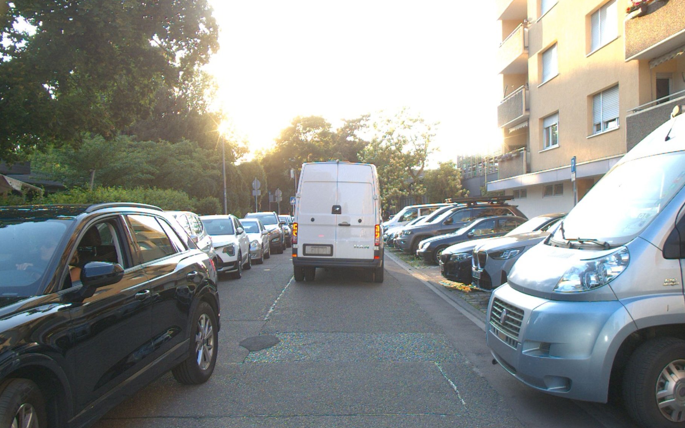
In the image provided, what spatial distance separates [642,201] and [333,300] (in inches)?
272

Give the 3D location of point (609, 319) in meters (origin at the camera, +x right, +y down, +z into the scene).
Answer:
(1.88, 0.71, 4.29)

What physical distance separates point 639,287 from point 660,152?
1536mm

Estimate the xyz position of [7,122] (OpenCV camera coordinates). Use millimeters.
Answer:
(-8191, -2124, 15050)

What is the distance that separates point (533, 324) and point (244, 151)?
6799 cm

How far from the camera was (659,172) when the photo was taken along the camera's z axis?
4.81 metres

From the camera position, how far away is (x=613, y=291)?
4334 mm

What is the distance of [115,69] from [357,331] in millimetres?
10630

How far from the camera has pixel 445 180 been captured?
7808cm

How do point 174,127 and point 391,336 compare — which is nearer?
point 391,336

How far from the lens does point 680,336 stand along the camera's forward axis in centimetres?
464

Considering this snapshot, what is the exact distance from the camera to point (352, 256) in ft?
42.4

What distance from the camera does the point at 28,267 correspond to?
12.8ft

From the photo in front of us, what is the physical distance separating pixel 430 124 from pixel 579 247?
207ft

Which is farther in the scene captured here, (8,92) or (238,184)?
(238,184)

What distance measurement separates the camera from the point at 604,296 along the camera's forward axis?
433 centimetres

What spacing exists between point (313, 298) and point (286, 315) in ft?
5.78

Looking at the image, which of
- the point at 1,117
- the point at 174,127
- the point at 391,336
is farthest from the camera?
the point at 174,127

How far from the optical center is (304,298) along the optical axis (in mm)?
11103

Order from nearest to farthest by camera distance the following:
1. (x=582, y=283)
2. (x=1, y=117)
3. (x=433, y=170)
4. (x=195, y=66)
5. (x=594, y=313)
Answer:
(x=594, y=313) → (x=582, y=283) → (x=1, y=117) → (x=195, y=66) → (x=433, y=170)

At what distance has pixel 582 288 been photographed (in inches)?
180

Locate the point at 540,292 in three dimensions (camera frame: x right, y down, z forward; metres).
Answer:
(1.59, 0.60, 4.91)

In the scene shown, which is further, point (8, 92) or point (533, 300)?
point (8, 92)
